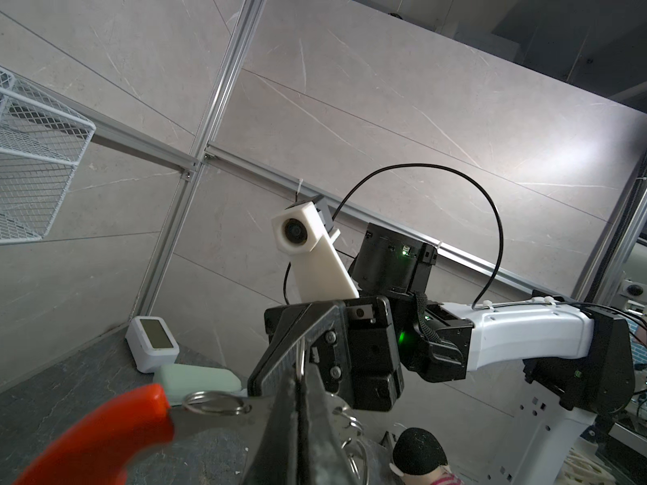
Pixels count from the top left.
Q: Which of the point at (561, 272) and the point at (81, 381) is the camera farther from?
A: the point at (561, 272)
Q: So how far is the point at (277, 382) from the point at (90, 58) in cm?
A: roughly 47.6 cm
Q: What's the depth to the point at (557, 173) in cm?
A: roughly 70.9 cm
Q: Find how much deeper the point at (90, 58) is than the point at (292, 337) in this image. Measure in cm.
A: roughly 17.3 cm
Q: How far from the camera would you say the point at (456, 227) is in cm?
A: roughly 71.8 cm
